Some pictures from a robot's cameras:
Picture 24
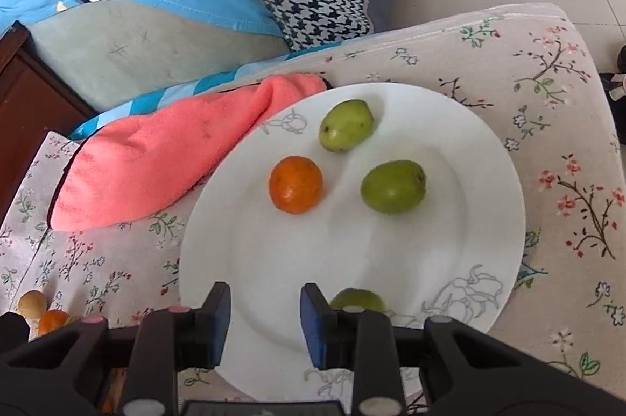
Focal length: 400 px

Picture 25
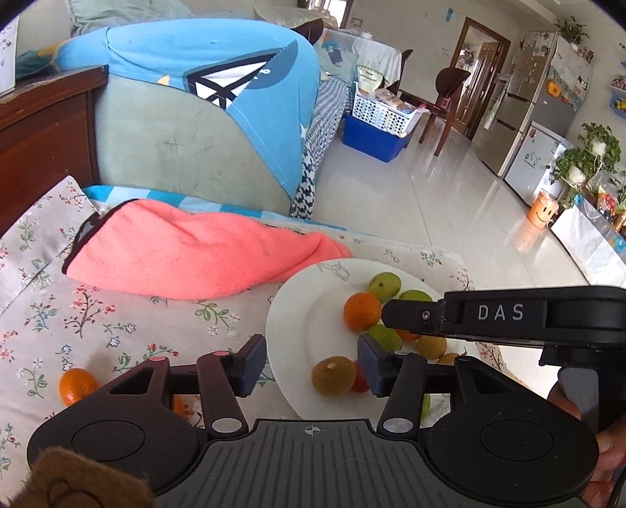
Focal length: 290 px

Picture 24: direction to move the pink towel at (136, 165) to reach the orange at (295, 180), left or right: right
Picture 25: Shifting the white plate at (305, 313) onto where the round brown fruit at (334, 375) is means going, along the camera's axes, 0.02 meters to the right, 0.03 meters down and 0.06 meters back.
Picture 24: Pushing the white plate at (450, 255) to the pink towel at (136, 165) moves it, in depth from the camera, farther
